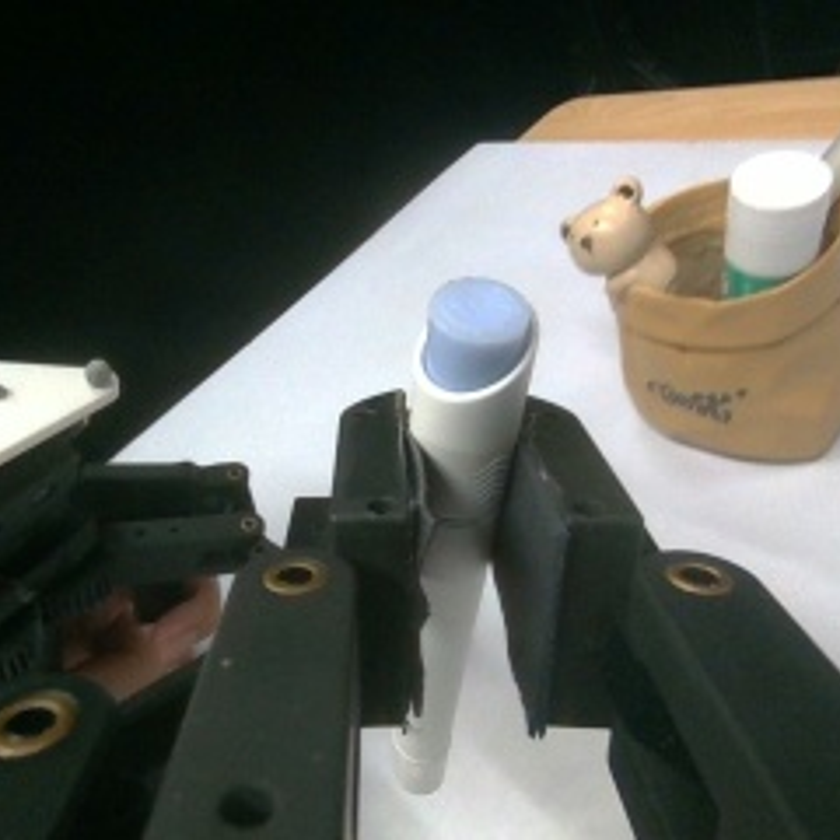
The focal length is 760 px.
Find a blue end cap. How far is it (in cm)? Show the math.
Location: (477, 341)
Edge pixels: (428, 334), (530, 334)
Span in pixels = 530 - 428 = 102 px
Real span ≈ 1.1 cm
Depth = focal length * real span / span in pixels = 760 * 1.1 / 102 = 8.2 cm
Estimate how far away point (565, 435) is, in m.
0.091
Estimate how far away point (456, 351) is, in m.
0.080
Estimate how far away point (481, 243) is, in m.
0.488
